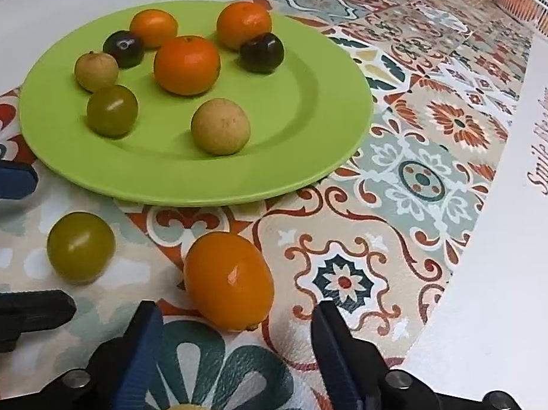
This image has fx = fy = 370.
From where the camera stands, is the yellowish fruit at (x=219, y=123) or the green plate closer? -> the yellowish fruit
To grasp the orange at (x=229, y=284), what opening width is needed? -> roughly 1.1 inches
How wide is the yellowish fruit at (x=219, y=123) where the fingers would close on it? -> roughly 1.1 inches
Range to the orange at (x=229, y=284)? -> roughly 4.8 inches
